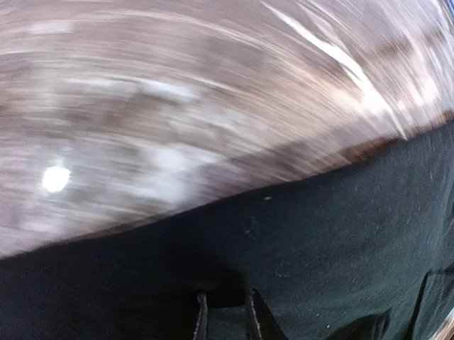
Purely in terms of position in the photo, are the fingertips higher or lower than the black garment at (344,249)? lower
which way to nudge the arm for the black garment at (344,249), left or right right
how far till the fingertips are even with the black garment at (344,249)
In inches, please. 1
